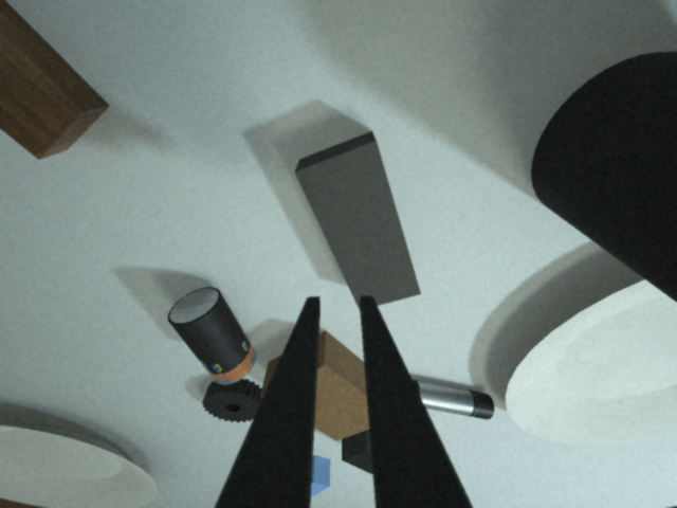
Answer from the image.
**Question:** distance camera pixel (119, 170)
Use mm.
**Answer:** Approx. 150 millimeters.

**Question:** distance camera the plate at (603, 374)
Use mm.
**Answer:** Approx. 240 millimeters.

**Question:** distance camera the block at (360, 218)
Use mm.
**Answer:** Approx. 143 millimeters.

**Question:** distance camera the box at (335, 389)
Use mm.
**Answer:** Approx. 208 millimeters.

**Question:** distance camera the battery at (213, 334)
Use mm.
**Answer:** Approx. 177 millimeters.

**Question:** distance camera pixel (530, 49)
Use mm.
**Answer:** Approx. 121 millimeters.

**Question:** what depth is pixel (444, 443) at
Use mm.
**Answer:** Approx. 320 millimeters.

